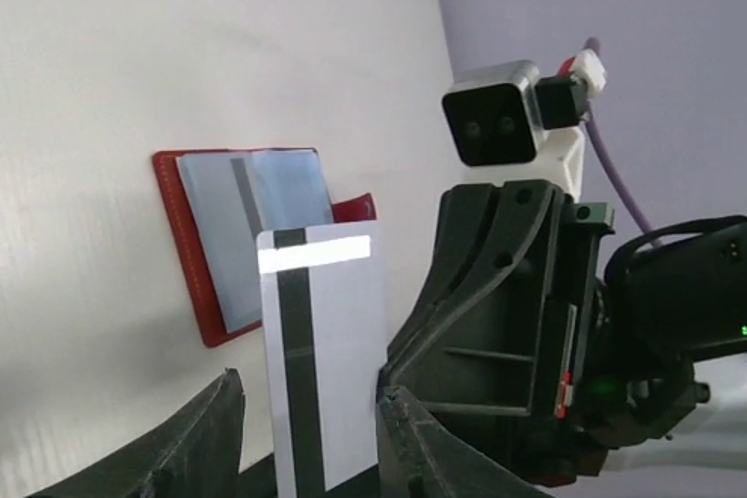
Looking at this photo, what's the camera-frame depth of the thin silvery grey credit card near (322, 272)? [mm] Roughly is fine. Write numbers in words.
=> one hundred eighty-one millimetres
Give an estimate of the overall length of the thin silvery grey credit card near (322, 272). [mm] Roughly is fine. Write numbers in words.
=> eighty-three millimetres
